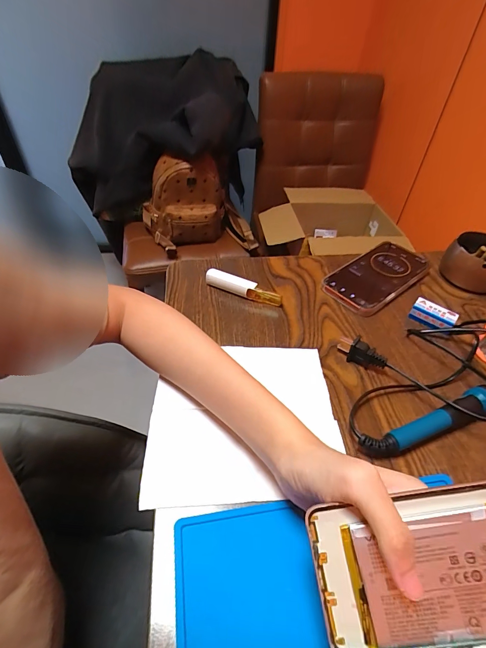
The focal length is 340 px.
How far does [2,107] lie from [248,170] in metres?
1.03

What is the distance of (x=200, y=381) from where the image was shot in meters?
0.29

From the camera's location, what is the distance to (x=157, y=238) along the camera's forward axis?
1.08 metres

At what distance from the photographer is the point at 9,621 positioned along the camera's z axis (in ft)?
0.85

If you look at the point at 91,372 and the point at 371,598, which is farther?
the point at 91,372

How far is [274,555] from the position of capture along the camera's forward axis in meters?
0.24

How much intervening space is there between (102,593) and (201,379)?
34.4cm

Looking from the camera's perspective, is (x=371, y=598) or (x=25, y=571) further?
(x=25, y=571)

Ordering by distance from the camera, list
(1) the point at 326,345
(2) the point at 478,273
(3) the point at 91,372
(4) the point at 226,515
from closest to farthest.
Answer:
(4) the point at 226,515, (1) the point at 326,345, (2) the point at 478,273, (3) the point at 91,372

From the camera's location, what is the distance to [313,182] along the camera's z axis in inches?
48.72

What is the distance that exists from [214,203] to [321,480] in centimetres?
94.4

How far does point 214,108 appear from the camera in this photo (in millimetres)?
841

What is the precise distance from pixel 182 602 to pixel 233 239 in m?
1.00

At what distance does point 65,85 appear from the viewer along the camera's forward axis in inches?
44.14

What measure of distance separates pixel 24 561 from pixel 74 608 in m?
0.21

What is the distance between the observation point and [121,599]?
0.42 m

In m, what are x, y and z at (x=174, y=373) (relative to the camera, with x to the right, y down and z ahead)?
(-0.064, 0.047, 0.318)

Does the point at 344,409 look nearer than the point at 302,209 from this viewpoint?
Yes

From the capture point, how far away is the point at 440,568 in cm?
17.7

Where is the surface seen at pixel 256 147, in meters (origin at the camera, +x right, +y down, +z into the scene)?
(0.043, -0.579, 1.107)

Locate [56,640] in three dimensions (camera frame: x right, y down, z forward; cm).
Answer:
(-16.6, 28.1, 29.9)

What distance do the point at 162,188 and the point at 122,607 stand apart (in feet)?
2.98

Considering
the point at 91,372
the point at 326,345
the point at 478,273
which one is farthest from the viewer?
the point at 91,372
